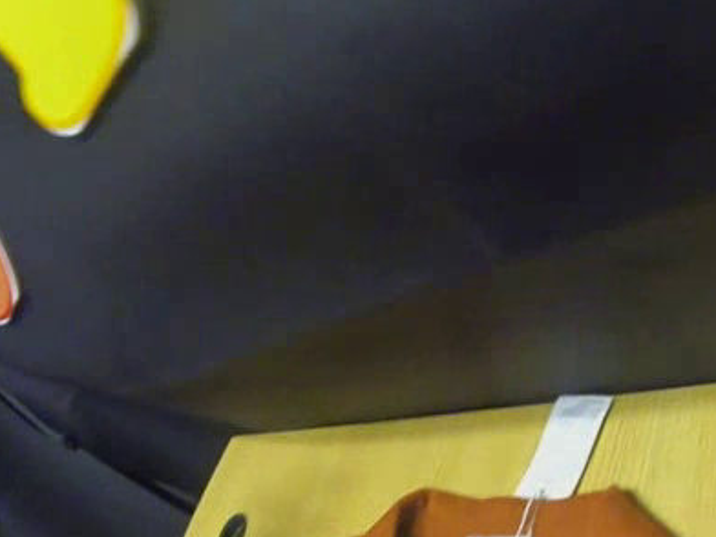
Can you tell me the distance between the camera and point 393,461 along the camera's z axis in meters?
0.479

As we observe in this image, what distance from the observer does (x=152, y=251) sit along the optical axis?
31.8 centimetres

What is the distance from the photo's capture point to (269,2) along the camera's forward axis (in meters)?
0.170

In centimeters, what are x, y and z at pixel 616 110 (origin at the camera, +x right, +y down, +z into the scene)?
(7.3, -5.8, 16.1)

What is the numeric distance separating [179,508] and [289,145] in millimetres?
907

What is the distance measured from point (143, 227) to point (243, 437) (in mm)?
533

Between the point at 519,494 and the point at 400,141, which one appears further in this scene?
the point at 519,494

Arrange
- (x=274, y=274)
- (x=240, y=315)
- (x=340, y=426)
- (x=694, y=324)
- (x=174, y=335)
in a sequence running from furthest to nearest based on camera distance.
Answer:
(x=340, y=426) > (x=174, y=335) > (x=240, y=315) > (x=274, y=274) > (x=694, y=324)

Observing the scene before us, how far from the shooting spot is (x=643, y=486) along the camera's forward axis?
0.285 m

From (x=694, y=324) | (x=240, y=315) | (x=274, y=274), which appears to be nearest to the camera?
(x=694, y=324)

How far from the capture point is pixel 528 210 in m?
0.213

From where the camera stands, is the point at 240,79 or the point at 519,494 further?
the point at 519,494

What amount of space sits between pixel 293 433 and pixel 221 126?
51.0 centimetres

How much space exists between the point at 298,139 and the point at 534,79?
8.9cm

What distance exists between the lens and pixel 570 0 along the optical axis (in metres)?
0.136

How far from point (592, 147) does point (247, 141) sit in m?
0.126

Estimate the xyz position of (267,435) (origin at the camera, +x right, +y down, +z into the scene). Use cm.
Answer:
(-11.9, 22.7, 70.2)

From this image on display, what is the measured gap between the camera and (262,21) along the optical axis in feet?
0.578

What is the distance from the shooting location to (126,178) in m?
0.270

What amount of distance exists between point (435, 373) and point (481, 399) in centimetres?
6.1

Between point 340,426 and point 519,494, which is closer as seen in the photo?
point 519,494

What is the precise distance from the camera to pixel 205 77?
20.3 centimetres

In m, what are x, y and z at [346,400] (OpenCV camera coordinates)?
(-0.012, 0.124, 0.484)
